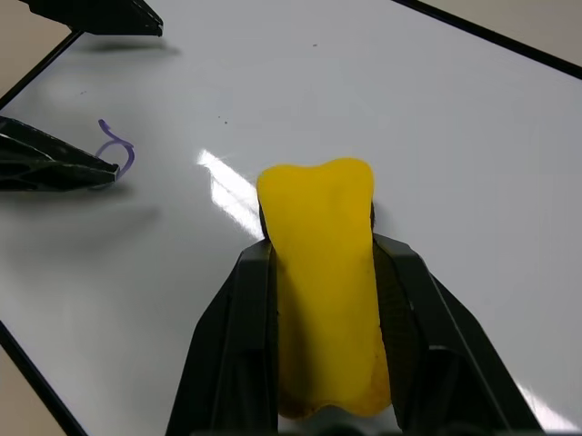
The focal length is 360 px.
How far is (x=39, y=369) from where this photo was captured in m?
0.117

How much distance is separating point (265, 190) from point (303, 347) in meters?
0.044

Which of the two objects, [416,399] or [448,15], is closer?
[416,399]

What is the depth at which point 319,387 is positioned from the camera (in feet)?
0.286

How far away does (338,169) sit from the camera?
0.105 meters

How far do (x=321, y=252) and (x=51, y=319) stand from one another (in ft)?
0.324

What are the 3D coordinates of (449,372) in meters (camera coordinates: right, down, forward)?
(0.029, 0.027, 0.063)

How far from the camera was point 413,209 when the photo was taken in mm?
122

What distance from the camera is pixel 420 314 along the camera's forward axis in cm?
6.6

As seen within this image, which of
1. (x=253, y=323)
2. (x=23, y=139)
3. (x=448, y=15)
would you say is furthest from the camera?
(x=448, y=15)

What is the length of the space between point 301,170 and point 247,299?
0.048 metres

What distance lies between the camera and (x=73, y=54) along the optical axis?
0.168 meters

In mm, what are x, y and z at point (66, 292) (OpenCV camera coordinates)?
(-78, 26, 126)

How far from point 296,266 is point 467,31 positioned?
0.128 meters

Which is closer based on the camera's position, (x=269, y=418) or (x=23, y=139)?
(x=269, y=418)

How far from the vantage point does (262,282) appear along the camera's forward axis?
75 mm

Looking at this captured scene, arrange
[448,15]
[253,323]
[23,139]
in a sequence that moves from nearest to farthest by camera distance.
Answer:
1. [253,323]
2. [23,139]
3. [448,15]

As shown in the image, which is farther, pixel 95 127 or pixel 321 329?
pixel 95 127

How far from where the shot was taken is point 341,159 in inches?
4.30

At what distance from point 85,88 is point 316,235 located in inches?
5.27

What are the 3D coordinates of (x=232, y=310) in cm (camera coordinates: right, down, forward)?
(-1.0, 1.8, 6.9)

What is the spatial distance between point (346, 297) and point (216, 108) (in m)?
0.098

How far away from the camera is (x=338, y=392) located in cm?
8.6
